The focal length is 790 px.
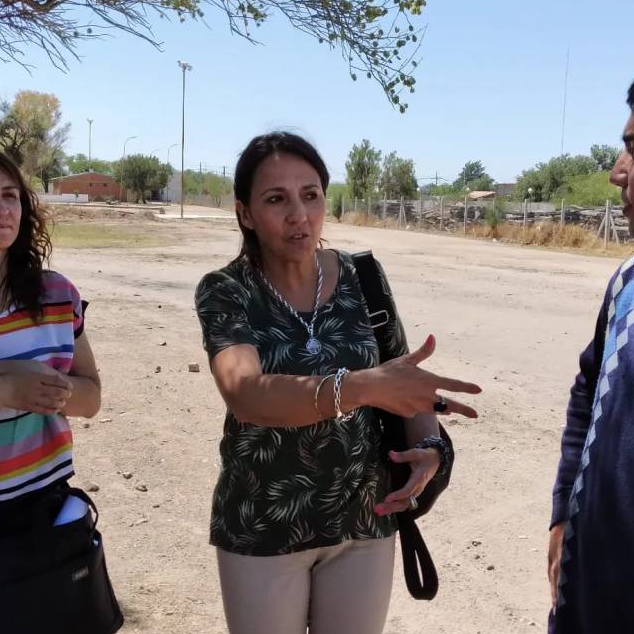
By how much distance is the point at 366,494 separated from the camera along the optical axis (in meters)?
2.09

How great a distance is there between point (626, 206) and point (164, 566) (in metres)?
3.04

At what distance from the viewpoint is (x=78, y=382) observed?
2304mm

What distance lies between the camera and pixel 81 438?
563 cm

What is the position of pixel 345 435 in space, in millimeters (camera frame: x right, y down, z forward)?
(75, 309, 2055)

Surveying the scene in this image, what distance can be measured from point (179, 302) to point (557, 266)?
11.9m

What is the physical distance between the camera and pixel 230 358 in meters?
1.90

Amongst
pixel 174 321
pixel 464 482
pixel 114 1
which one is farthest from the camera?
pixel 174 321

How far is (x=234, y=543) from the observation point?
2021 millimetres

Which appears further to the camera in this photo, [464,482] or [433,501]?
[464,482]

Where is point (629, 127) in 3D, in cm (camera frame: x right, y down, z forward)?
(66, -40, 165)

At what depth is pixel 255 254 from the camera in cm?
219

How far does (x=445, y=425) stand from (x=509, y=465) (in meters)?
0.75

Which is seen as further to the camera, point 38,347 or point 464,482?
point 464,482

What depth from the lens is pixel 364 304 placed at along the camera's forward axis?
216cm

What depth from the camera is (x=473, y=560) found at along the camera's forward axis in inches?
159

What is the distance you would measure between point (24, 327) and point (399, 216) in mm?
39271

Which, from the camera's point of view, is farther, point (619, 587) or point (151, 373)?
point (151, 373)

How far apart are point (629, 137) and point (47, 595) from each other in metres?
1.73

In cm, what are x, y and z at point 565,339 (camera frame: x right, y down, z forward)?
(309, 29, 978)

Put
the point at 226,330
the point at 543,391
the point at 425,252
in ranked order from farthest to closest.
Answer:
the point at 425,252
the point at 543,391
the point at 226,330

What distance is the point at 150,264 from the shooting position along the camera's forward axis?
1795 cm

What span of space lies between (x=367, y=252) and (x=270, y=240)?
0.29 meters
